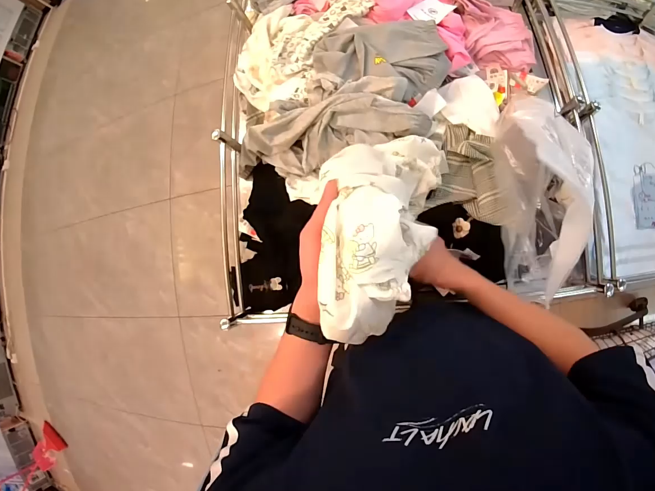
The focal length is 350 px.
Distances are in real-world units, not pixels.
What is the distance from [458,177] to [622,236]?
0.445m

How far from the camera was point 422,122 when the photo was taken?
0.572 m

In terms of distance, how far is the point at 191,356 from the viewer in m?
1.605

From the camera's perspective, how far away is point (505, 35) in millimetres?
598

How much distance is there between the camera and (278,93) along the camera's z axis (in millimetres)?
674

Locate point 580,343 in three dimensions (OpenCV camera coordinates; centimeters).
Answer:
(31.7, 12.6, 34.0)

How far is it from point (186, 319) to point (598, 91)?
6.096 feet

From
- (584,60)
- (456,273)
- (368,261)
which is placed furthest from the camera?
(584,60)

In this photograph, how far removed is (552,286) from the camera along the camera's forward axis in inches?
18.21

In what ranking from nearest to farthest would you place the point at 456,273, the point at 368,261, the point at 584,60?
the point at 368,261
the point at 456,273
the point at 584,60

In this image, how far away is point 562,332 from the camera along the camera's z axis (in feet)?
1.177

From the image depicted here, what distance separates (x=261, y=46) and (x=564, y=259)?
0.740m

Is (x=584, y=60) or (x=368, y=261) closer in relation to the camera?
(x=368, y=261)

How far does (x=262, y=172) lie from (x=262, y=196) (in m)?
0.056

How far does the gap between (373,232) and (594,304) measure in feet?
4.942

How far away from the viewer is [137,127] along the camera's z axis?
181.6 centimetres

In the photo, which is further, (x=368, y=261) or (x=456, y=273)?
(x=456, y=273)

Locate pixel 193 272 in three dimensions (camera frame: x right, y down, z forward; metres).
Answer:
(-0.662, 0.126, 1.613)

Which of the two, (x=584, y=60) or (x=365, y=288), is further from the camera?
(x=584, y=60)

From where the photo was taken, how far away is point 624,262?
1.898ft

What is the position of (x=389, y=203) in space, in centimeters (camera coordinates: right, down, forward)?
(5.6, -3.9, 31.3)

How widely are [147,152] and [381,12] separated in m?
1.628

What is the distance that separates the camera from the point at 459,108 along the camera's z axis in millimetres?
611
